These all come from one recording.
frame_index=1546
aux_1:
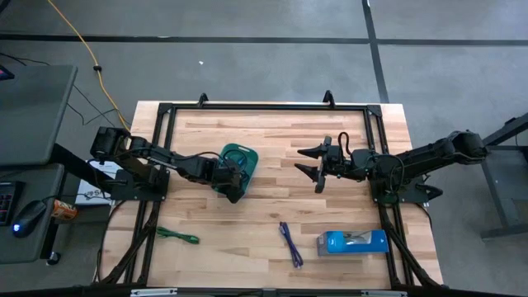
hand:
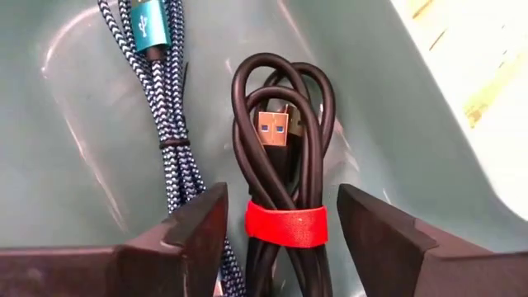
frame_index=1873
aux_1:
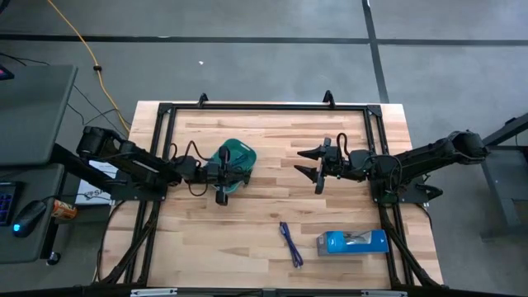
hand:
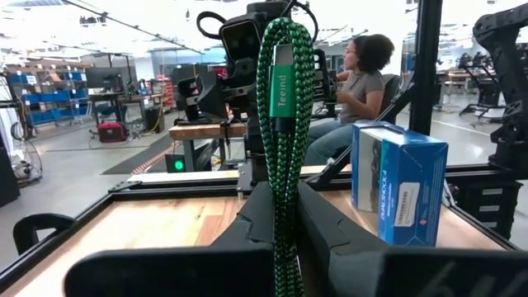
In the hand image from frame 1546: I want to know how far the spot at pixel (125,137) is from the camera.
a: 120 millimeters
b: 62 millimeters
a
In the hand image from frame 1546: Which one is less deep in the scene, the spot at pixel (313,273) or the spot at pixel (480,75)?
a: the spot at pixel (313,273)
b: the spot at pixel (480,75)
a
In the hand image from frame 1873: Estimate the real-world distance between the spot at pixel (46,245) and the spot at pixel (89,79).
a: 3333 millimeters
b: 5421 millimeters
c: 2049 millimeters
b
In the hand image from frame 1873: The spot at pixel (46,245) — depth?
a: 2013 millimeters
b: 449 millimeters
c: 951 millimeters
b
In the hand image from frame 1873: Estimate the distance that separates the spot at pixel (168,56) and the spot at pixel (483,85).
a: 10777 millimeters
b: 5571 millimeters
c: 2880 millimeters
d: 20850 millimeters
b
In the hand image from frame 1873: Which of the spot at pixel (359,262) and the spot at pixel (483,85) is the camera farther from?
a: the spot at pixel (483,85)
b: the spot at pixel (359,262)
a
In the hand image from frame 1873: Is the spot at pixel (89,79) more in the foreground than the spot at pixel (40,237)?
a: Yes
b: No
b
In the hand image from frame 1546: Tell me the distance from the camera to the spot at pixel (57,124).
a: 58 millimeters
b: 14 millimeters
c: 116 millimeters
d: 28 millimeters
c
